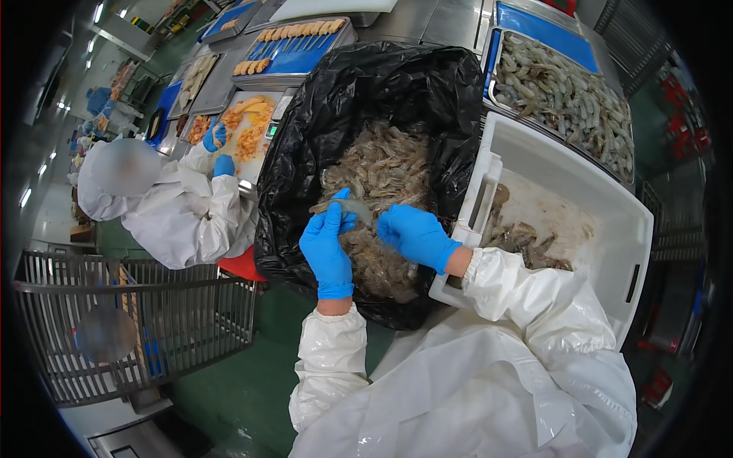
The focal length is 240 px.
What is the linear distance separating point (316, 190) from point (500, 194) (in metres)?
0.487

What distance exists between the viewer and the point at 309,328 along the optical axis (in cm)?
31.3

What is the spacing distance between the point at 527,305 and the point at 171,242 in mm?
817

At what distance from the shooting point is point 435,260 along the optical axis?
32.8 cm

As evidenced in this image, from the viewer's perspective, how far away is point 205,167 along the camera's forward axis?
29.70 inches

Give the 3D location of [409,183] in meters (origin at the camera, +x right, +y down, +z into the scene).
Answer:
(0.096, -0.087, 0.487)

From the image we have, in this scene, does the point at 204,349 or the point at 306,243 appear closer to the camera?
the point at 306,243

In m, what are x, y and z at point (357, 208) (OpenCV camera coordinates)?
(-0.010, -0.024, 0.350)

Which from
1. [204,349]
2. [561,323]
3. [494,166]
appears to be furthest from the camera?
[204,349]

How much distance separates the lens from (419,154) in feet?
1.716

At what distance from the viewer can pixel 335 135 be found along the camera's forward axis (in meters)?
0.548

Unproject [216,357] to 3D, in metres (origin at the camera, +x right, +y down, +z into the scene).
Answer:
(-0.899, 0.811, 1.046)

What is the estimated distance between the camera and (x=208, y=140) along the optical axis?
0.697m

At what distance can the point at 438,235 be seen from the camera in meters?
0.346

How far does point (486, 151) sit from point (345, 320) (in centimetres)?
39.6

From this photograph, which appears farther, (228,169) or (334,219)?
(228,169)

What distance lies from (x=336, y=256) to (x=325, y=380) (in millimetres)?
194

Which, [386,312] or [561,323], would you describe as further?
[386,312]

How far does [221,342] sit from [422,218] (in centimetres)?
140.3

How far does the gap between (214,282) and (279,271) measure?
2.767 feet

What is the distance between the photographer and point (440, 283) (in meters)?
0.400

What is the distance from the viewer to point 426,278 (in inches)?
16.12

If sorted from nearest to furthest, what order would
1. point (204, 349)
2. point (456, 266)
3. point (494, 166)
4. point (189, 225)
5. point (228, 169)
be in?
point (456, 266) → point (494, 166) → point (189, 225) → point (228, 169) → point (204, 349)
